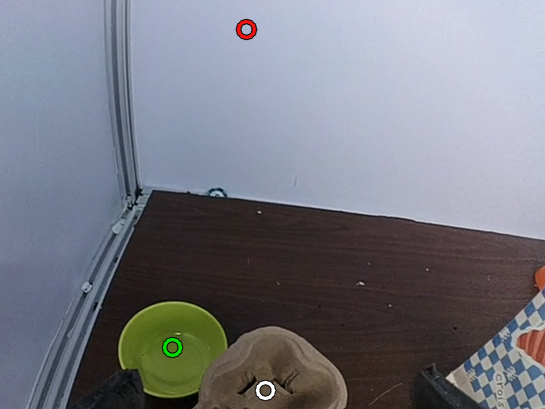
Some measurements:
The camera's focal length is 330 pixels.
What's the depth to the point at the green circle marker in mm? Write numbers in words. Three hundred thirty-four millimetres.
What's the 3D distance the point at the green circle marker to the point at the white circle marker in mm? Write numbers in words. One hundred twenty-nine millimetres.
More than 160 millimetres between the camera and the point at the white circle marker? Yes.
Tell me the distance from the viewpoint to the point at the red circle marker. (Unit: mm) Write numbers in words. Four hundred forty-seven millimetres.
